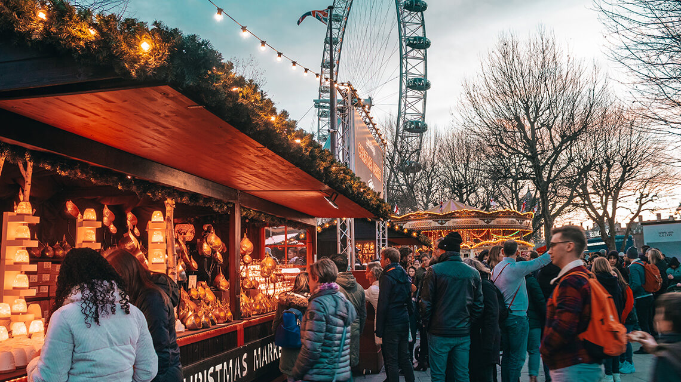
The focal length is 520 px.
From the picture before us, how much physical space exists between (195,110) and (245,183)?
3430mm

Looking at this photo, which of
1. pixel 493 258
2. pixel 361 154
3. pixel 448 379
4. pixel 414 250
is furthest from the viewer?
pixel 414 250

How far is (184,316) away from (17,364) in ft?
7.64

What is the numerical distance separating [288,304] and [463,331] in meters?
1.68

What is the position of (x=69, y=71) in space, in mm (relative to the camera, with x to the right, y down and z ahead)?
(-1536, -676, 2977)

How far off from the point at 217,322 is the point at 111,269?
13.2 ft

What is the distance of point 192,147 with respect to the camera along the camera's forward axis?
4746 mm

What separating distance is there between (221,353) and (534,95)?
1878 cm

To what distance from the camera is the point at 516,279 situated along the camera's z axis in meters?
5.91

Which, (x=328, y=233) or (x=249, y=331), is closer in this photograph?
(x=249, y=331)

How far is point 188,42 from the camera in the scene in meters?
3.03

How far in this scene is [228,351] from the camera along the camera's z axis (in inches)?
238

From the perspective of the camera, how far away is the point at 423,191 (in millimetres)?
34094

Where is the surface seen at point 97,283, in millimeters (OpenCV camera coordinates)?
(-1176, 449, 2535)

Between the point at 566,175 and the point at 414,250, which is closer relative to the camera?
the point at 566,175

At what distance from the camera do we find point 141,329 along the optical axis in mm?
2764

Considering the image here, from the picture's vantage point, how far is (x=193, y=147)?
15.6 feet

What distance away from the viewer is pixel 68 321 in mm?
2393

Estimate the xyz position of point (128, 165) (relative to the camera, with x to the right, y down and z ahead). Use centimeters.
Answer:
(-206, -25, 511)

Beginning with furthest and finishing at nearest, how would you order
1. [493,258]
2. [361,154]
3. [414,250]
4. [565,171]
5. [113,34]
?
1. [414,250]
2. [565,171]
3. [361,154]
4. [493,258]
5. [113,34]

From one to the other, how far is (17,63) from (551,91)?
21.0 m

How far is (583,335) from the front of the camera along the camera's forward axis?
2.93 metres

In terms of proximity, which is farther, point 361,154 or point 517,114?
point 517,114
